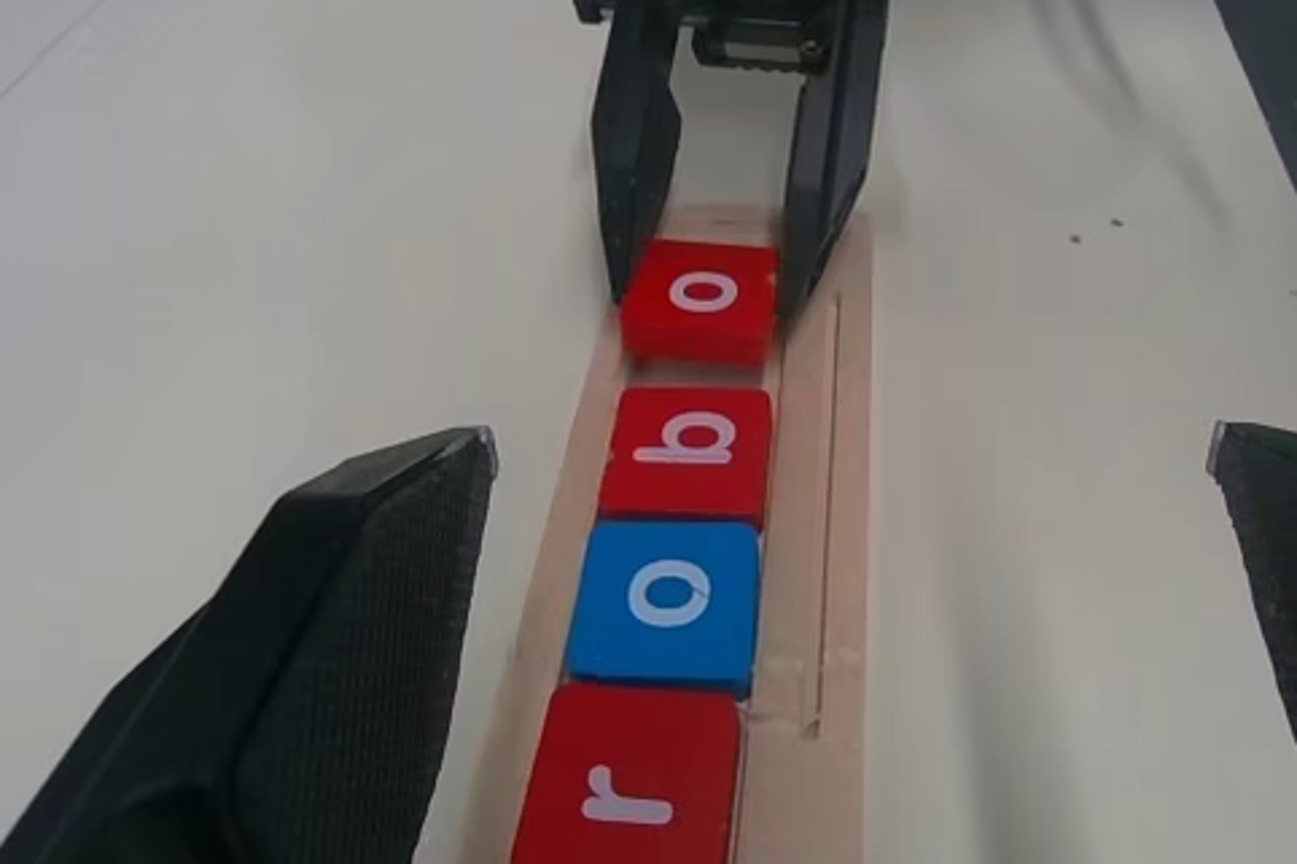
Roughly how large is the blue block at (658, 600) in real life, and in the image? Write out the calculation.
True size ≈ 3.1 cm
Opposite edges: (579, 591), (756, 611)
Apparent size = √((756 - 579)² + (611 - 591)²) = 178 px
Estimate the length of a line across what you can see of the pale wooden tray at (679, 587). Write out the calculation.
True size ≈ 6.0 cm
Opposite edges: (532, 583), (866, 594)
Apparent size = √((866 - 532)² + (594 - 583)²) = 334 px
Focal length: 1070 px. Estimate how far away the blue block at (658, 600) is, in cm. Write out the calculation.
Distance from the camera = focal length × true size / apparent size = 1070 × 3.1 / 178 = 18.6 cm
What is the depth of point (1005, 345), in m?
0.232
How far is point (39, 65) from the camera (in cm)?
35.1
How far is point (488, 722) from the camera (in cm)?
17.8
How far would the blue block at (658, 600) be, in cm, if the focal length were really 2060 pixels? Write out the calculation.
Distance from the camera = focal length × true size / apparent size = 2060 × 3.1 / 178 = 35.9 cm
